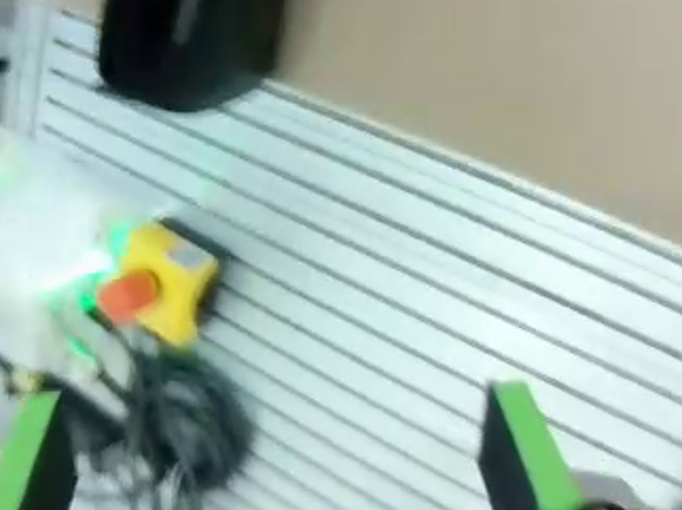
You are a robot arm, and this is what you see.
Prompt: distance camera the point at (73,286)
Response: Maybe 66.6 cm.

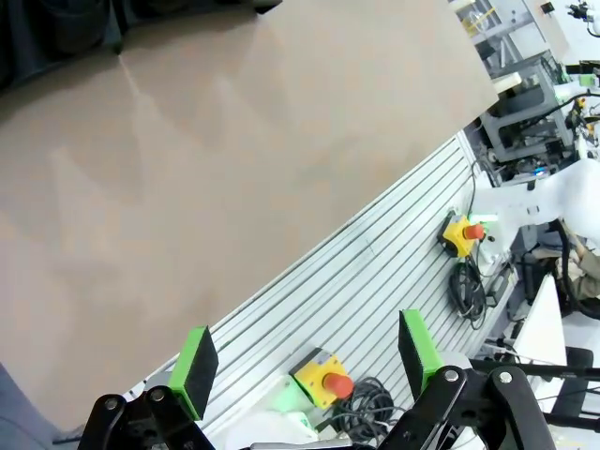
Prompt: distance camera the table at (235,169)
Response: Maybe 40.8 cm.

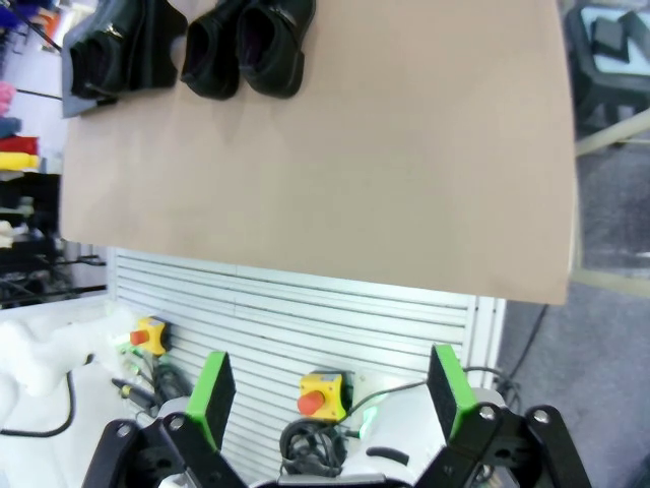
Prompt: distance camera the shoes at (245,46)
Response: Maybe 46.5 cm.

